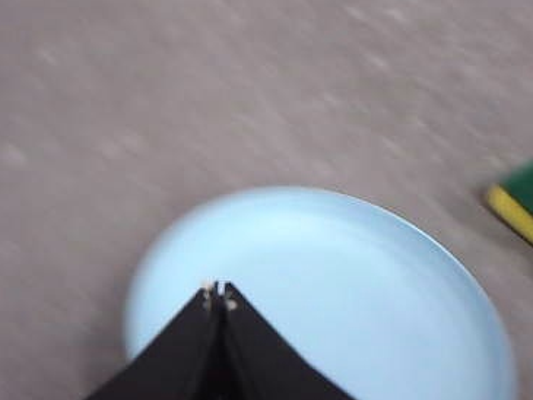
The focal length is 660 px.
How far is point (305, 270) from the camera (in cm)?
41.4
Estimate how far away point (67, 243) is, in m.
0.43
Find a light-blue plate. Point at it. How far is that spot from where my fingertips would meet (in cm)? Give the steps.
Where the fingertips would meet: pixel (218, 305), depth ~ 13.3 cm
Light-blue plate: pixel (358, 288), depth ~ 40.5 cm
Forward = object depth - fingertip depth = 40.5 - 13.3 = 27.2 cm
Right of the fingertips ~ 8.6 cm
Down from the fingertips ~ 4.4 cm
Total distance = sqrt(forward**2 + right**2 + down**2) = sqrt(27.2**2 + 8.6**2 + 4.4**2) = 28.9 cm
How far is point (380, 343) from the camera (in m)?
0.38
